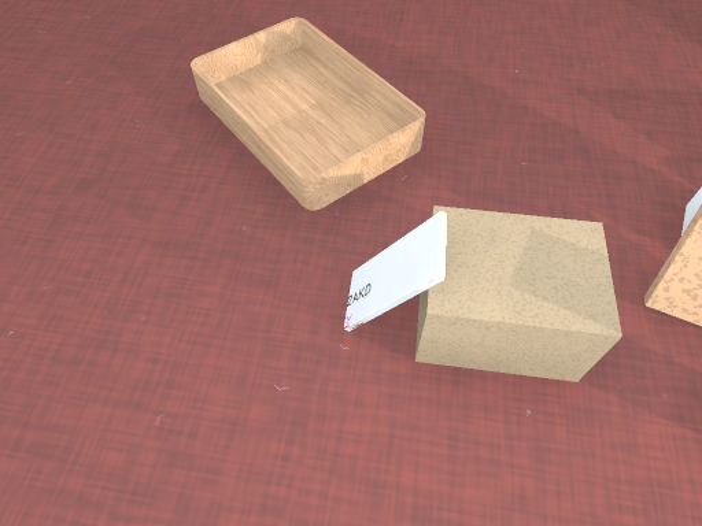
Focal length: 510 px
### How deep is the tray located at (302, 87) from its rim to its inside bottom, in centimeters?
3

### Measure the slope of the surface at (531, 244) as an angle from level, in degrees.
0

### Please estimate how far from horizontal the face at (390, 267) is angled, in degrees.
56

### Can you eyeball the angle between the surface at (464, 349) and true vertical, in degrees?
0

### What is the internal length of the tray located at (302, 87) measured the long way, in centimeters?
17

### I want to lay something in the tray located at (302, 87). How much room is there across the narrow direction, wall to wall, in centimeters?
11

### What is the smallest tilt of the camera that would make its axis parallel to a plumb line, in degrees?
34

